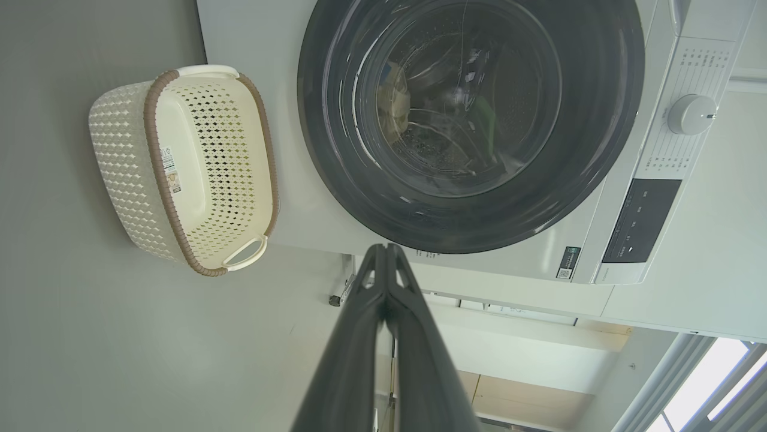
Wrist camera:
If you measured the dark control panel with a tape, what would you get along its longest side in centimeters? About 14 centimeters
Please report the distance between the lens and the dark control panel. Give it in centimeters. About 45 centimeters
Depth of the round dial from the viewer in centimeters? About 37 centimeters
